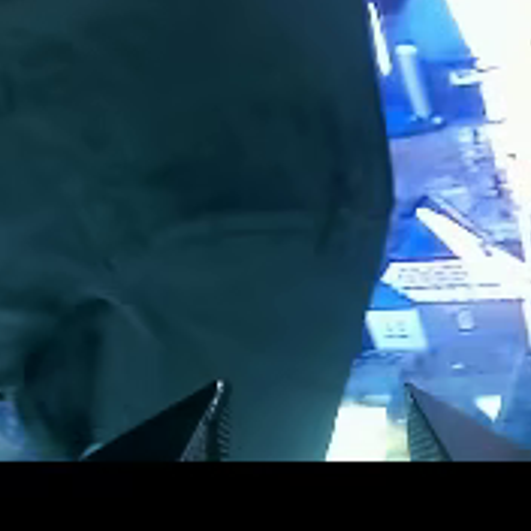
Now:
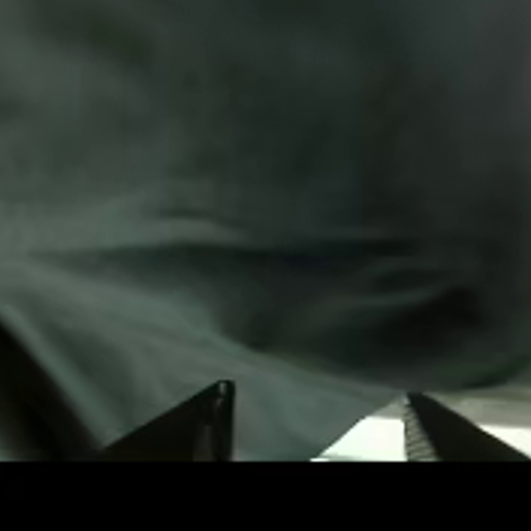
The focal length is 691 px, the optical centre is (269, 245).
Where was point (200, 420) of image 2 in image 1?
on the gripper
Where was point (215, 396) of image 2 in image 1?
on the gripper
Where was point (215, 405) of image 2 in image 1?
on the gripper
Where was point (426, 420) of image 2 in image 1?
on the gripper
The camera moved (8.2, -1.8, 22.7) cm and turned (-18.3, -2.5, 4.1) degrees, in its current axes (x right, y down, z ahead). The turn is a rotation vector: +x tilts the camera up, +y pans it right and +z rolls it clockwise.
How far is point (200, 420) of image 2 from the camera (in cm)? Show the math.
Same point in image 1: it moves with the camera, so can't triangulate
Depth by eye ≈ 16.5 cm
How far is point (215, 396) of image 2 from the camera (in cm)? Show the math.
Same point in image 1: it moves with the camera, so can't triangulate
Depth by eye ≈ 18.5 cm
